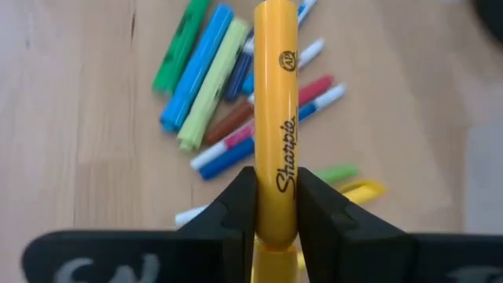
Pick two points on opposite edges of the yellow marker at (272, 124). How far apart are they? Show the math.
Actual size ≈ 1.6 cm
Edge pixels: (255, 124), (297, 124)
Apparent size = 297 − 255 = 42 px
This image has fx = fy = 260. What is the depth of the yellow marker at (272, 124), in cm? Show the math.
Distance = focal length × actual size / apparent size = 260 × 1.6 / 42 = 9.9 cm
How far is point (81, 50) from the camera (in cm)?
22.0
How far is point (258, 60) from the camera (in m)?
0.100
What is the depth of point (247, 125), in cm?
20.4
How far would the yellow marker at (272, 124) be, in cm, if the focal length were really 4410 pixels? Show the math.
Distance = focal length × actual size / apparent size = 4410 × 1.6 / 42 = 168.0 cm
